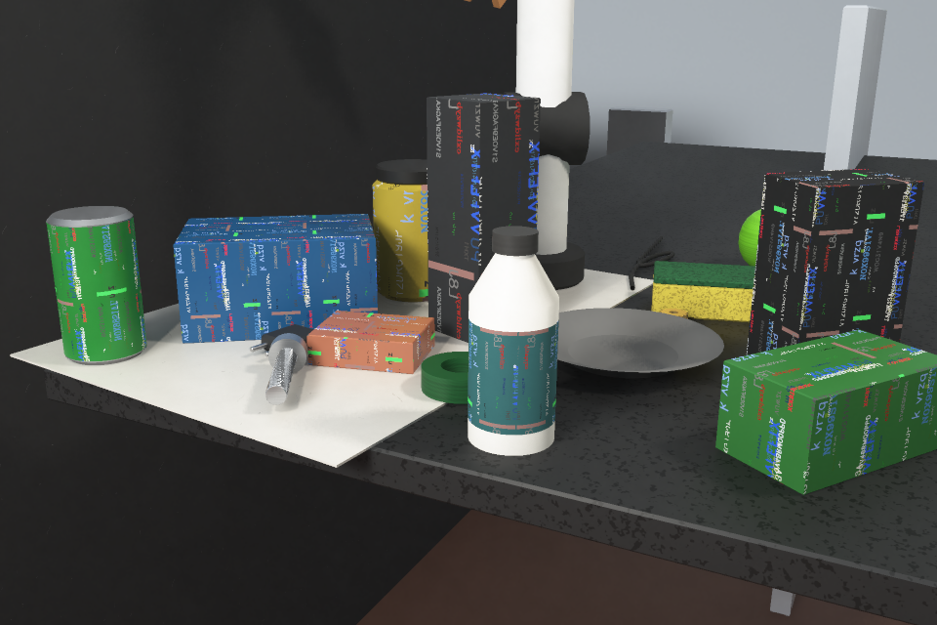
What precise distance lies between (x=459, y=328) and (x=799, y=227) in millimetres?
299

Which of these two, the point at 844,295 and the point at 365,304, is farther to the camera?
the point at 365,304

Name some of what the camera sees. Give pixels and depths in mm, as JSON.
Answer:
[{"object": "box", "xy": [371, 342], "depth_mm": 746}]

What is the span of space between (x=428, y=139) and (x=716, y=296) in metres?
0.31

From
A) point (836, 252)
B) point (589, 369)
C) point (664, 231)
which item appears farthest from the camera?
point (664, 231)

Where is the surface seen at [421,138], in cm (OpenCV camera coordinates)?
(-9.6, -35.3, 187.3)

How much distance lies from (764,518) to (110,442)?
0.96 meters

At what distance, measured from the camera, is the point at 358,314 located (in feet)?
2.65

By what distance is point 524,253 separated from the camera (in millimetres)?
587

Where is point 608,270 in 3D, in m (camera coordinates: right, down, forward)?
(0.162, -0.049, 1.068)

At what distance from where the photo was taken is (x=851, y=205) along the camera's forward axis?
0.68 m

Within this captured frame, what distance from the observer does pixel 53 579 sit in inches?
46.86

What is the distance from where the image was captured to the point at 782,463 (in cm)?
57.4

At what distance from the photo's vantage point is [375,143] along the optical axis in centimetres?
172.4

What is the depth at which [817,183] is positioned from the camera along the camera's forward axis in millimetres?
682

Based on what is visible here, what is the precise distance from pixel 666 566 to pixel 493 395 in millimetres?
1673

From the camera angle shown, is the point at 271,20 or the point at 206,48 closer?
the point at 206,48

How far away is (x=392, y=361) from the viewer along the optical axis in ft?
2.45
